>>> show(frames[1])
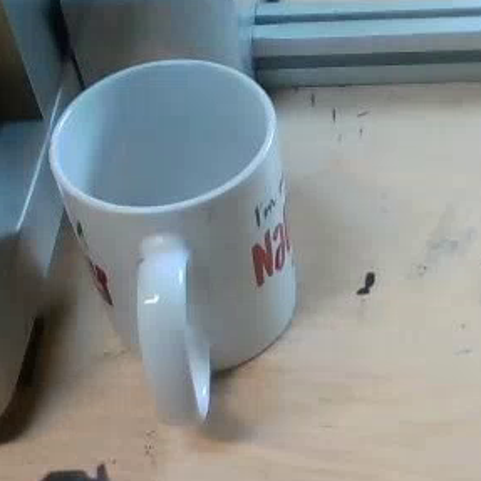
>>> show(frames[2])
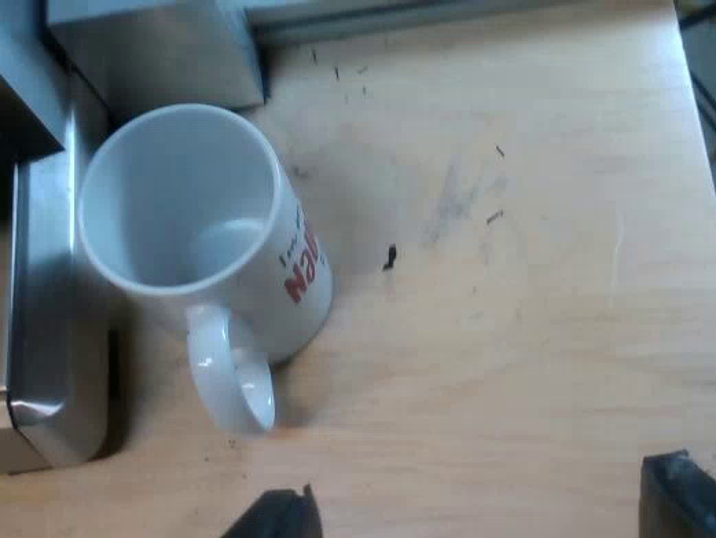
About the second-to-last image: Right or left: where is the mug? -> Left
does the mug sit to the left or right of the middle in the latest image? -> Left
